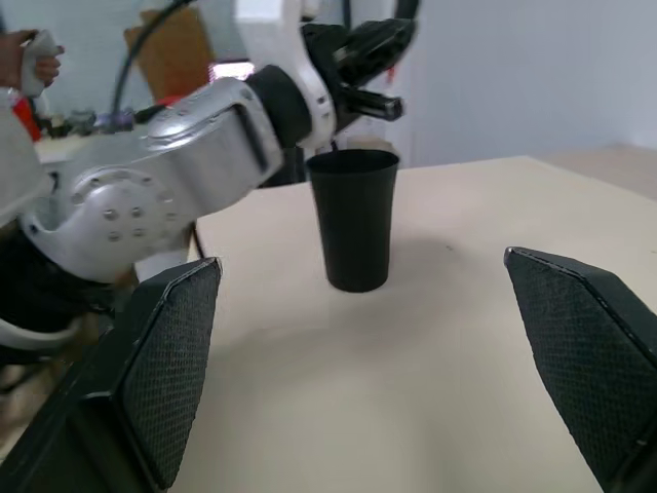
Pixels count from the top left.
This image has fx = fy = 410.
Do you think the surface at (228, 90) or the surface at (132, 314) is closer to the camera?
(A) the surface at (132, 314) (B) the surface at (228, 90)
A
nearer the camera? the surface at (627, 293) or the surface at (515, 281)
(A) the surface at (627, 293) (B) the surface at (515, 281)
A
Depth estimate for the surface at (116, 171), please.
(A) 19.2 cm (B) 36.1 cm
A
Is the surface at (527, 259) more than 7 cm from where the picture was taken?
(A) No (B) Yes
B
